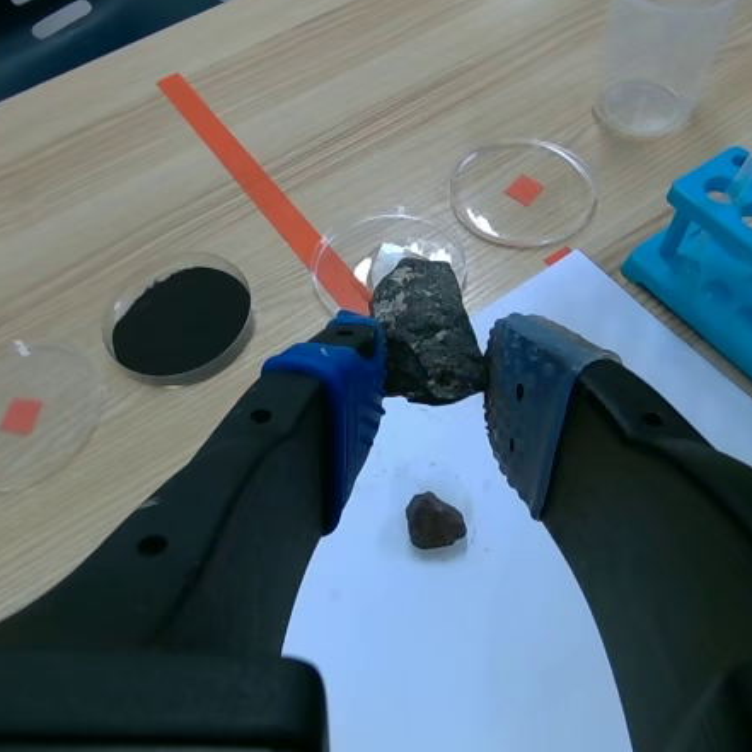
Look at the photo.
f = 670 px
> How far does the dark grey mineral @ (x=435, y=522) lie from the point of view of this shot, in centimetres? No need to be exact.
About 30 cm
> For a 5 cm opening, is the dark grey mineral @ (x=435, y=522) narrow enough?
Yes
